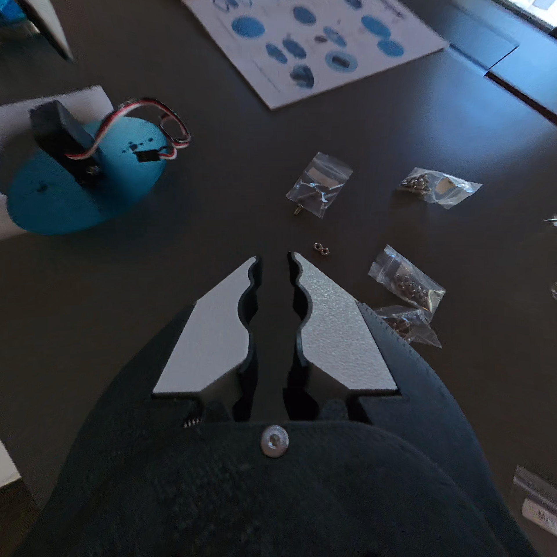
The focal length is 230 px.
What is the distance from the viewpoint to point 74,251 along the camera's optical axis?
176 millimetres

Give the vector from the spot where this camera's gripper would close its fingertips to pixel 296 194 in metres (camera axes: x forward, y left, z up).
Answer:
(0.059, -0.018, 0.063)

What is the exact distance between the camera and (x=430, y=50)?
1.013ft

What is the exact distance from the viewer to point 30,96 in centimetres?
21.9

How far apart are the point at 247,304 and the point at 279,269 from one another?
90mm

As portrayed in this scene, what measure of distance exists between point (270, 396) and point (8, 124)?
306 mm

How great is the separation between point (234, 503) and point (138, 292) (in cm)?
16.3

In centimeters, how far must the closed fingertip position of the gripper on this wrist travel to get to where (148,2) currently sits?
37.8

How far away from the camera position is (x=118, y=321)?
0.164 m

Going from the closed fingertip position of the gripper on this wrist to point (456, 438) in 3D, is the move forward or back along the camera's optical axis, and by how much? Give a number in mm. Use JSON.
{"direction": "back", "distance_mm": 99}

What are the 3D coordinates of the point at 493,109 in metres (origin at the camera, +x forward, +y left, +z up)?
(0.282, -0.260, 0.205)

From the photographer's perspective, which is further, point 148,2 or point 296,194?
point 148,2

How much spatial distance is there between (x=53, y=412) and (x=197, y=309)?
137 millimetres

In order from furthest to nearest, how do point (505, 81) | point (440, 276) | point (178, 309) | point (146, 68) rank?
point (505, 81)
point (146, 68)
point (440, 276)
point (178, 309)

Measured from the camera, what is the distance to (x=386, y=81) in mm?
280

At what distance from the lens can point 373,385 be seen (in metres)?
0.065

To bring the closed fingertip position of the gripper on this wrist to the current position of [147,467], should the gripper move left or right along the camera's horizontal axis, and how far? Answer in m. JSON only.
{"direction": "left", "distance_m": 0.024}

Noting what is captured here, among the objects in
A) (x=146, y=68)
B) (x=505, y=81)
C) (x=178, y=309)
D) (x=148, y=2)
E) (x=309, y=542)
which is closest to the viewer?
(x=309, y=542)

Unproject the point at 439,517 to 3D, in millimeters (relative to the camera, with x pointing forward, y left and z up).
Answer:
(40, -28, -41)

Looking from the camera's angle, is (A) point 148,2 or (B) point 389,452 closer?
(B) point 389,452

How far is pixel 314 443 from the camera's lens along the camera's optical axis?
0.050 metres

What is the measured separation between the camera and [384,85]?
27.6 cm

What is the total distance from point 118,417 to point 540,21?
3.732 metres

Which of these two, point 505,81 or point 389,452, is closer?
point 389,452

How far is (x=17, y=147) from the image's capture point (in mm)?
198

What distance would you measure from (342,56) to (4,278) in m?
0.403

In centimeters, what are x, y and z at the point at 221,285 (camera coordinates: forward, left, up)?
(10.6, 2.6, -0.3)
